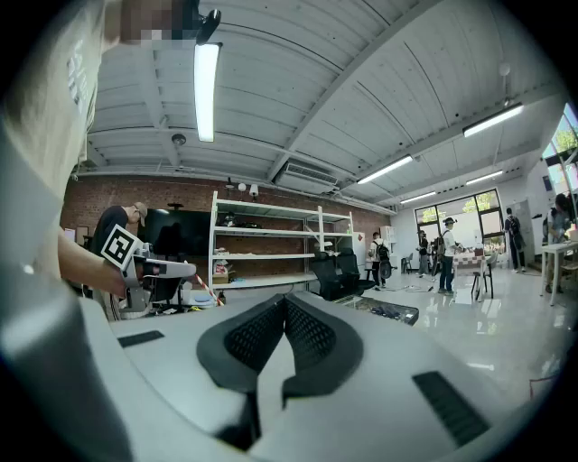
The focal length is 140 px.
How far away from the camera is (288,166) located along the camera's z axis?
243.1 cm

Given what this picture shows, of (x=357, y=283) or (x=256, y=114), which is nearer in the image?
(x=256, y=114)

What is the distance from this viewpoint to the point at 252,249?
2.708 metres

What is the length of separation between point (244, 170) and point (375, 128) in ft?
8.975

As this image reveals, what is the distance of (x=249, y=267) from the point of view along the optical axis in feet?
8.610

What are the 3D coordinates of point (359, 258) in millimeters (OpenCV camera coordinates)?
(1795, 750, 3180)

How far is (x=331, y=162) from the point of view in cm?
270.1

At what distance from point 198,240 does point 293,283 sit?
2064mm

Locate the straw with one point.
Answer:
(207, 291)

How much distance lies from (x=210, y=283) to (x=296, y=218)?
2.258 metres

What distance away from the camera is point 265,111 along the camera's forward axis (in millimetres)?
1509

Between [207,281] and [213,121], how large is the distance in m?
2.447

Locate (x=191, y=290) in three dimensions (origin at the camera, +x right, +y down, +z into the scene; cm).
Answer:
(-180.5, 114.6, 211.5)

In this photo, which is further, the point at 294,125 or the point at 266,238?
the point at 266,238

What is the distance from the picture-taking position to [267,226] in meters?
2.937

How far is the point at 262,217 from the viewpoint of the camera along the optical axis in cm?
291.1

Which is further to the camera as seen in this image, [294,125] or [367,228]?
[367,228]

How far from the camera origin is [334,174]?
3.157 meters
